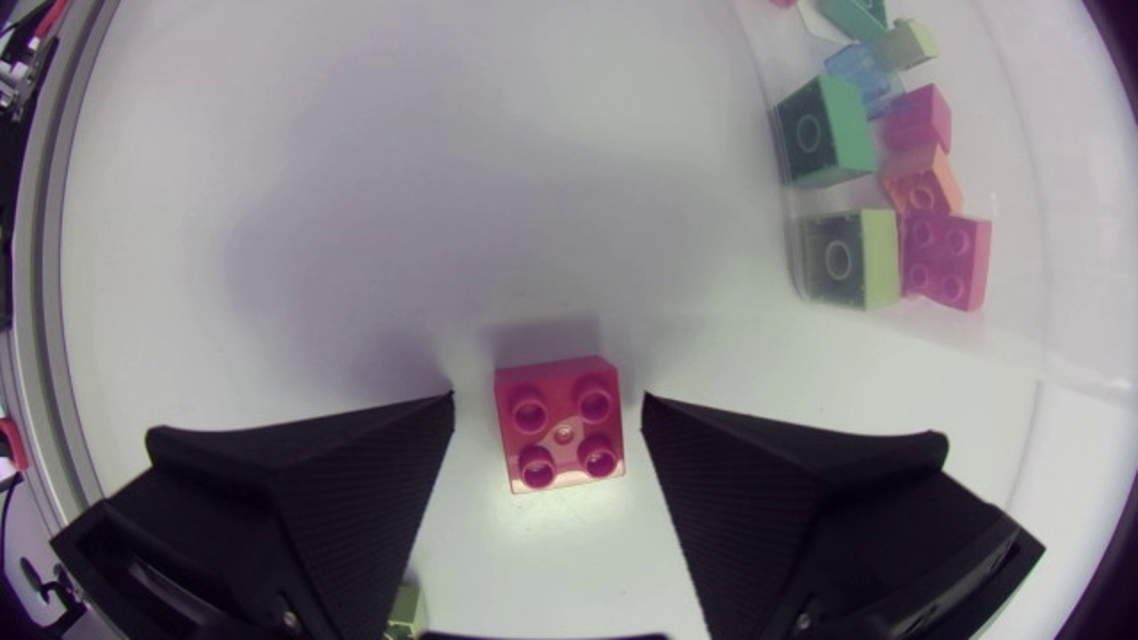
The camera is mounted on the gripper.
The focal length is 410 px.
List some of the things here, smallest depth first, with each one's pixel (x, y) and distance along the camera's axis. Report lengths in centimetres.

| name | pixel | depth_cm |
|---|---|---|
| teal toy block | [406, 619] | 9.2 |
| red toy block | [560, 425] | 9.8 |

